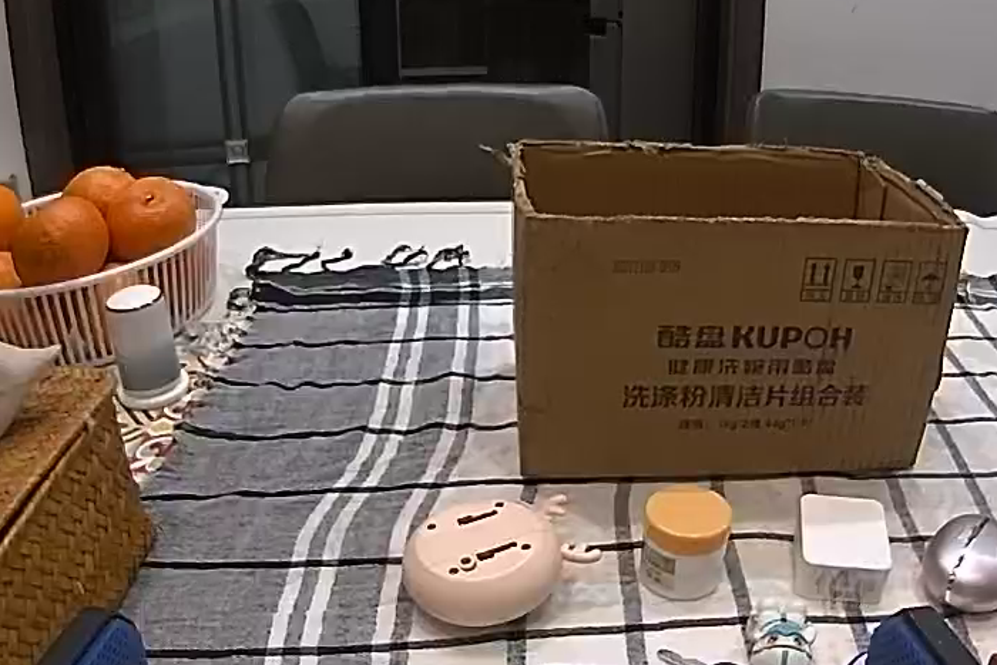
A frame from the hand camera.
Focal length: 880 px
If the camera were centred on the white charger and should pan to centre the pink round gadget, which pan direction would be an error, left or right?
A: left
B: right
B
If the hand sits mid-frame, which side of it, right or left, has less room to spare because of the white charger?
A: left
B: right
B
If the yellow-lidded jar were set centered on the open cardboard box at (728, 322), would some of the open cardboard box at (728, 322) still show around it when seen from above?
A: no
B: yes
B
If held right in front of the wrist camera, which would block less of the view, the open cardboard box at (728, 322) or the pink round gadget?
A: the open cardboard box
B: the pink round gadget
B
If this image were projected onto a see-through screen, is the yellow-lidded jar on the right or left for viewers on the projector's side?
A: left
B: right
B
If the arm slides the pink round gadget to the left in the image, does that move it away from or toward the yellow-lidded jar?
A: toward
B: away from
B
